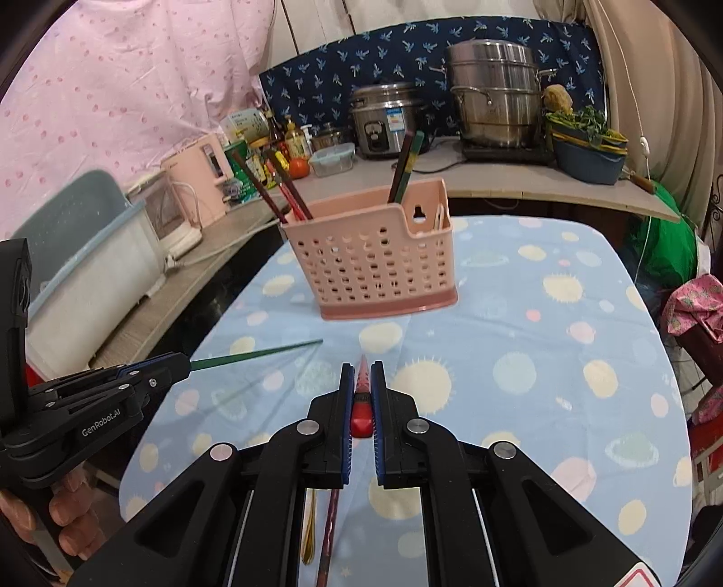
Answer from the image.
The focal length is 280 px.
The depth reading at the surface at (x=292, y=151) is 96.7 cm.
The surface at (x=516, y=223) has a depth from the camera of 45.6 cm.
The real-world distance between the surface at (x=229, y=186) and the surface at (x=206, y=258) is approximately 40.6 cm.
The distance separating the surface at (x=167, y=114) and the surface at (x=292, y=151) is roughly 52.4 cm.
